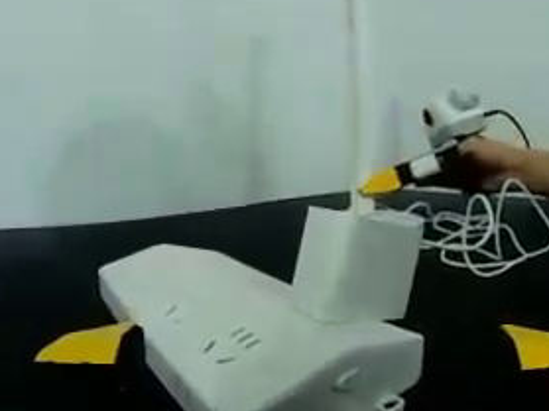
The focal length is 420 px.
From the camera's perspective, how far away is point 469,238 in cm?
44.0

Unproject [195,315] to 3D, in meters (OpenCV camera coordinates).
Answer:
(-0.040, 0.056, 0.204)

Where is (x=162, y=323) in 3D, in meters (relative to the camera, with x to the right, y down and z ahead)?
(-0.057, 0.061, 0.202)

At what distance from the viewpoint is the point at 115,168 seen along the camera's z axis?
24.02 inches

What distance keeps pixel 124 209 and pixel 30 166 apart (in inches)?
6.52

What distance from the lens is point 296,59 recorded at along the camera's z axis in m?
0.796

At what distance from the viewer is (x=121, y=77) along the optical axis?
59.0cm

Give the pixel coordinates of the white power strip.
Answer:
(256, 358)

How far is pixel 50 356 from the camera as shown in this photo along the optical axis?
0.309 feet

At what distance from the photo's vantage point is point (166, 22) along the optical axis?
0.617 metres

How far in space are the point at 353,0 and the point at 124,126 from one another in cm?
38.6

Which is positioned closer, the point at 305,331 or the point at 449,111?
the point at 305,331

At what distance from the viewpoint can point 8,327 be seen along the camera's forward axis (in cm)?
24.3

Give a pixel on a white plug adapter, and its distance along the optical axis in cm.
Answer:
(357, 264), 19.3 cm

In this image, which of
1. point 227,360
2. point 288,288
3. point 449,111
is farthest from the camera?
point 449,111

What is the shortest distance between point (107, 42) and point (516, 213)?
2.215 ft

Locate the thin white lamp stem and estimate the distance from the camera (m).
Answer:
[355,58], 0.514 m

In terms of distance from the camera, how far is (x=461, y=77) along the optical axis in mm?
770

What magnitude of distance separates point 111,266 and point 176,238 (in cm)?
22.6

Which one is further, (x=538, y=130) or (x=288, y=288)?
(x=538, y=130)
